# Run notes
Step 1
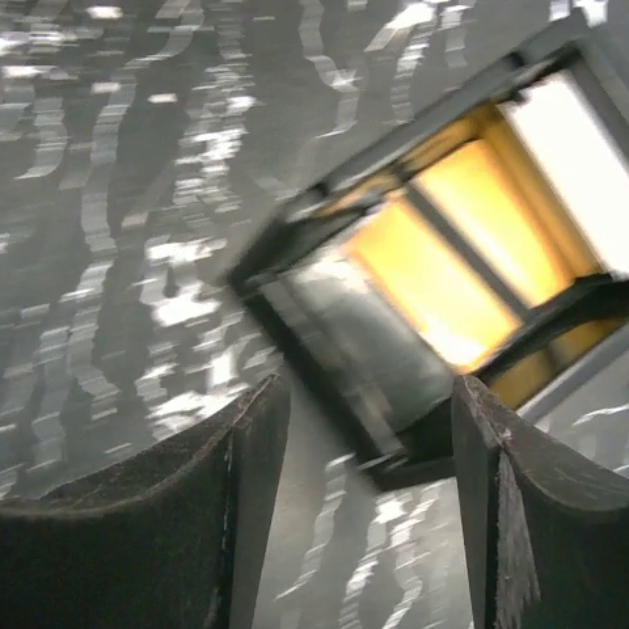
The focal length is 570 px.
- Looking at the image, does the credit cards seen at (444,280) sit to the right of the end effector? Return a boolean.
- true
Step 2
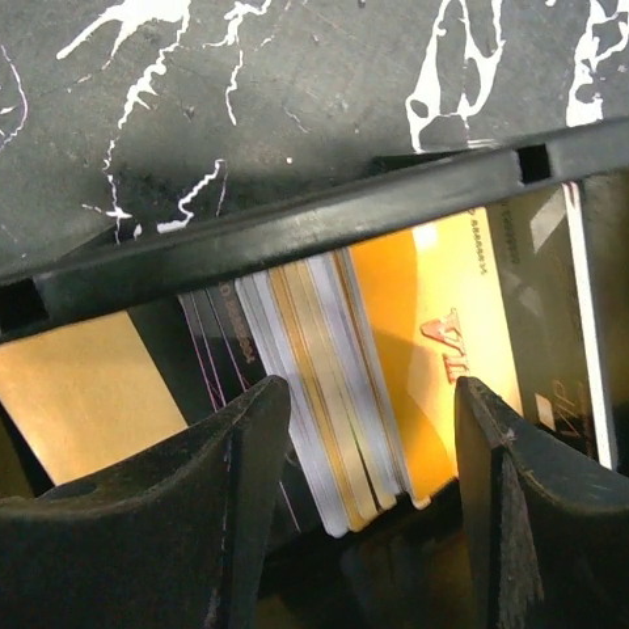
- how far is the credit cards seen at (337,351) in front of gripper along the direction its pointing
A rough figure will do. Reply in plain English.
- The credit cards seen at (337,351) is 12 millimetres ahead.
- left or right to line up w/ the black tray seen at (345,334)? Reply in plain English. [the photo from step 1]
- Left, as far as I can tell.
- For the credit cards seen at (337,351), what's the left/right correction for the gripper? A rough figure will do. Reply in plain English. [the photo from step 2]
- 9 millimetres to the left, approximately.
